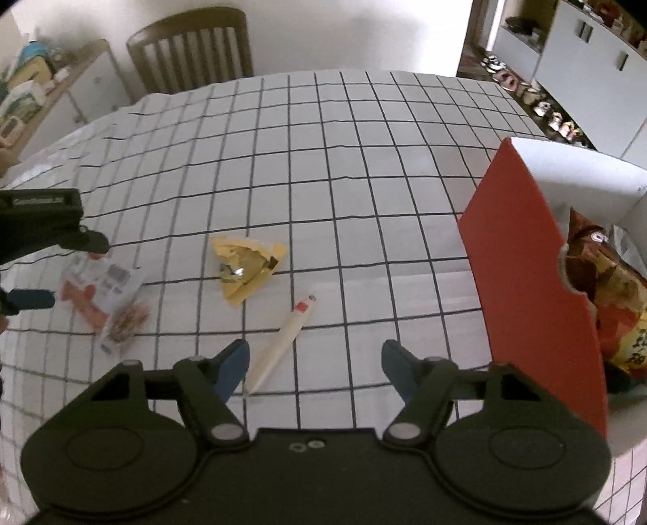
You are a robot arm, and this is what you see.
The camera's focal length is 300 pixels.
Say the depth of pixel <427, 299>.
about 22.4 cm

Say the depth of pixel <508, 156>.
about 15.8 cm

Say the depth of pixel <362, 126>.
about 31.3 cm

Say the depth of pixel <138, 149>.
about 32.0 cm

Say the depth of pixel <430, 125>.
about 31.4 cm

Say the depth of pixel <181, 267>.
about 24.4 cm

